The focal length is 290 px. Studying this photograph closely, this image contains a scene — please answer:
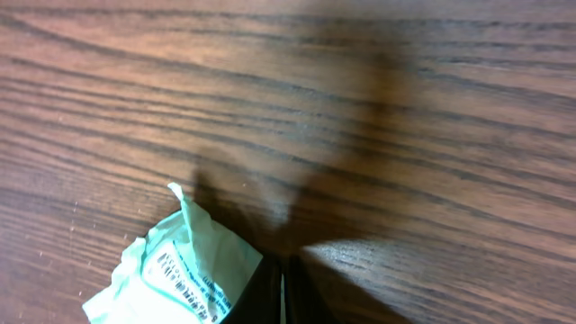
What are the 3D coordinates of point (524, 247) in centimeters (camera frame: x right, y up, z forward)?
(7.4, -2.7, 8.9)

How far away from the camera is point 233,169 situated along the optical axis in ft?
0.336

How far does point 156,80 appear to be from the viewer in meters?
0.098

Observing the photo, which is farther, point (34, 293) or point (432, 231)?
point (34, 293)

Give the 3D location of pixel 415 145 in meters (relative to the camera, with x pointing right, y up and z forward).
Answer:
(0.039, 0.005, 0.087)

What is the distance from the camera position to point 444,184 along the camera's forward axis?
3.48 inches

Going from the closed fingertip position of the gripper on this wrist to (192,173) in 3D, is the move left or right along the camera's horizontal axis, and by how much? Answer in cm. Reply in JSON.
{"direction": "left", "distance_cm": 3.4}

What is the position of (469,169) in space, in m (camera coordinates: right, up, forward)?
(0.054, -0.003, 0.085)

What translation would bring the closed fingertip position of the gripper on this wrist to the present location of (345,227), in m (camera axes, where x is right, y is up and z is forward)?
(0.021, 0.012, 0.005)

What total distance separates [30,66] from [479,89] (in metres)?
0.151

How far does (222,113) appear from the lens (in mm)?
97

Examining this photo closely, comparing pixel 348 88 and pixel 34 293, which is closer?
pixel 348 88

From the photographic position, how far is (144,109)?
0.103 metres

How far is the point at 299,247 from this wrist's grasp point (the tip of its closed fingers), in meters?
0.013

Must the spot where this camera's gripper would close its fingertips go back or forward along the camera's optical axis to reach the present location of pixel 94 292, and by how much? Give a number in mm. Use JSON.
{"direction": "forward", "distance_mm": 45}

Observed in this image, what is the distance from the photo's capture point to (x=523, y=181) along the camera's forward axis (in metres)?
0.083

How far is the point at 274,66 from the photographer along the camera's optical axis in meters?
0.089

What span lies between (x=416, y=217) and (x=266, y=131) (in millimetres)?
56

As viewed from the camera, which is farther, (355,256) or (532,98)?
(355,256)

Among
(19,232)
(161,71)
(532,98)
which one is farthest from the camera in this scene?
(19,232)

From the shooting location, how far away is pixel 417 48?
0.079m

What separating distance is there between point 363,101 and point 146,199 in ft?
0.293

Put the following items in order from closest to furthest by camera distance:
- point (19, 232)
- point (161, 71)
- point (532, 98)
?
1. point (532, 98)
2. point (161, 71)
3. point (19, 232)

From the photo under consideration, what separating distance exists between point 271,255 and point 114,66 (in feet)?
0.287

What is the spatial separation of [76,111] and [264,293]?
9.9 centimetres

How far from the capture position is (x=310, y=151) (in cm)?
9.4

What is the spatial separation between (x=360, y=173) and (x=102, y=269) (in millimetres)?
125
